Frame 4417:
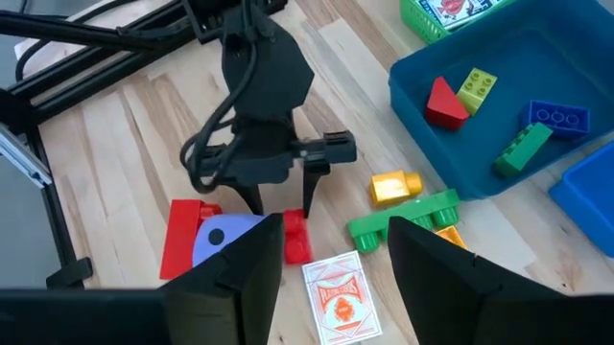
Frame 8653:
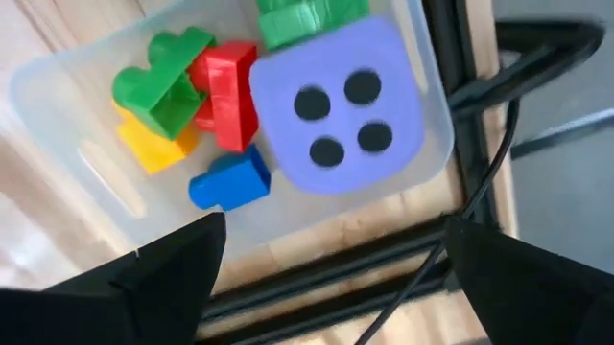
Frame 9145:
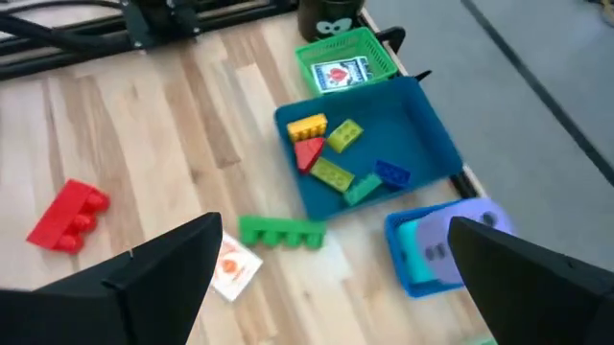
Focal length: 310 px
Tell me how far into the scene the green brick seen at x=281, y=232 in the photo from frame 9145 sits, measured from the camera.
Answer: 452 mm
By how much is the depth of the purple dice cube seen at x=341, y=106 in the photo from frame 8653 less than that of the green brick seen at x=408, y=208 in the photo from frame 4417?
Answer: 201 mm
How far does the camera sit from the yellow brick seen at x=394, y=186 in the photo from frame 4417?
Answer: 359 mm
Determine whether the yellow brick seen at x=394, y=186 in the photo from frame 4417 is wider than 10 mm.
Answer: Yes
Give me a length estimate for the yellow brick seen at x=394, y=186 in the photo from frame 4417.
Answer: 63 mm
